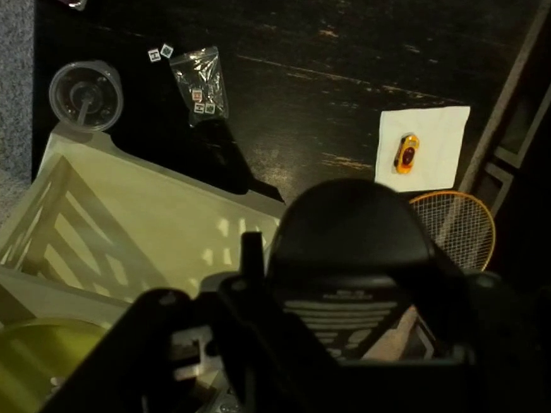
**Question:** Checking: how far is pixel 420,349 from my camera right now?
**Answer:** ~1651 mm.

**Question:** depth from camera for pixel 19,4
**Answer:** ~1002 mm.

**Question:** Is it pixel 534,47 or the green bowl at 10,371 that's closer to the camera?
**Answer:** The green bowl at 10,371.

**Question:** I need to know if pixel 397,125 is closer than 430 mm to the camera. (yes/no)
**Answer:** No.

